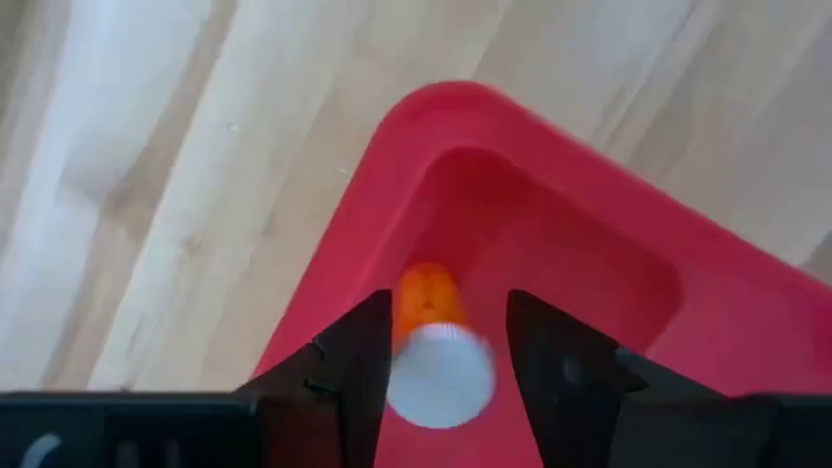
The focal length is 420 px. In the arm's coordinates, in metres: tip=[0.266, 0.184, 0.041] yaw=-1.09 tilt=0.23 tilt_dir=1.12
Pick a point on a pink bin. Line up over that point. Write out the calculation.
Pink bin: pixel (520, 161)
Where the gripper would land: (457, 311)
Error right in the image ≈ 0.019 m
Error up in the image ≈ 0.039 m
Image right, in the arm's axes = (cos(yaw), sin(yaw)) = (cos(-1.09), sin(-1.09)) = (0.462, -0.887)
Image up, in the arm's axes = (-sin(yaw), cos(yaw)) = (0.887, 0.462)
Move = error right · image right + error up · image up = 0.019 · (0.462, -0.887) + 0.039 · (0.887, 0.462) = (0.043, 0.001) m
Target = tip + move = (0.266, 0.184) + (0.043, 0.001) = (0.309, 0.185) m
Distance to move = √(0.043² + 0.001²) = 0.043 m
Lined up before moving (within 0.02 m)? 0.043 ≥ 0.02, so no
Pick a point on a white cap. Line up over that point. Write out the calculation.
White cap: pixel (442, 378)
Where the gripper would land: (457, 311)
Error right in the image ≈ -0.002 m
Error up in the image ≈ -0.011 m
Image right, in the arm's axes = (cos(yaw), sin(yaw)) = (cos(-1.09), sin(-1.09)) = (0.462, -0.887)
Image up, in the arm's axes = (-sin(yaw), cos(yaw)) = (0.887, 0.462)
Move = error right · image right + error up · image up = -0.002 · (0.462, -0.887) + (-0.011) · (0.887, 0.462) = (-0.011, -0.003) m
Target = tip + move = (0.266, 0.184) + (-0.011, -0.003) = (0.255, 0.181) m
Distance to move = √((-0.011)² + (-0.003)²) = 0.011 m
Lined up before moving (within 0.02 m)? 0.011 < 0.02, so yes
